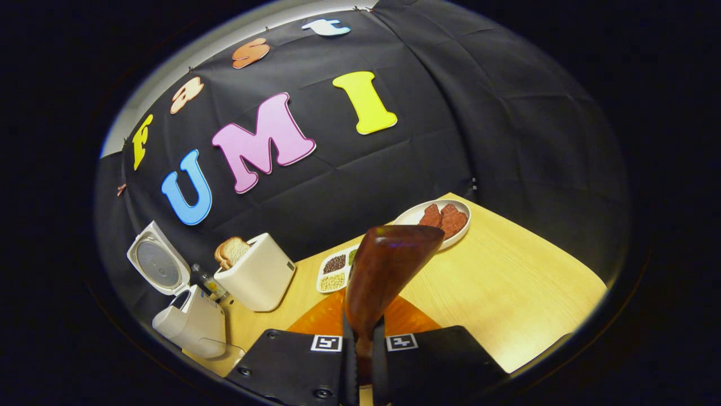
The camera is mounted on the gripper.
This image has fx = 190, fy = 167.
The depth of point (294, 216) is 63 cm.
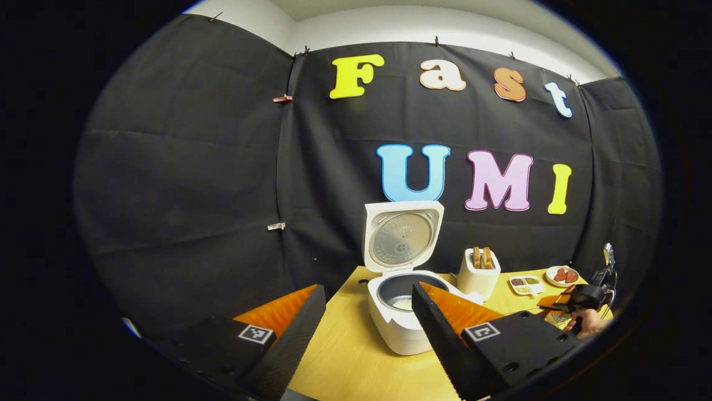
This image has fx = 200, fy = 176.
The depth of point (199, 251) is 54 cm.
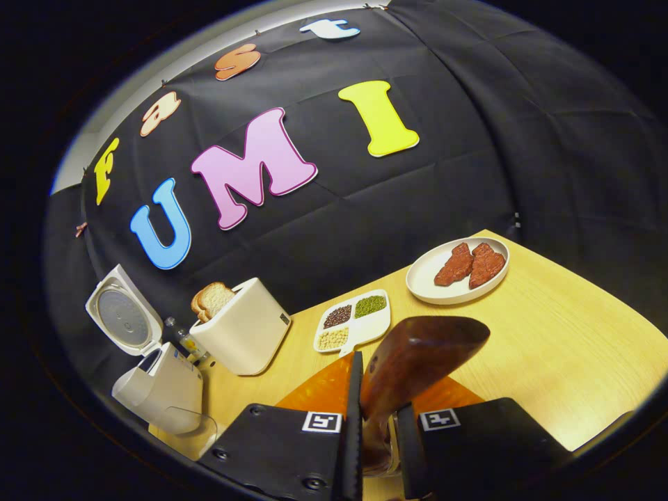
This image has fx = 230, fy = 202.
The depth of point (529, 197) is 49 cm.
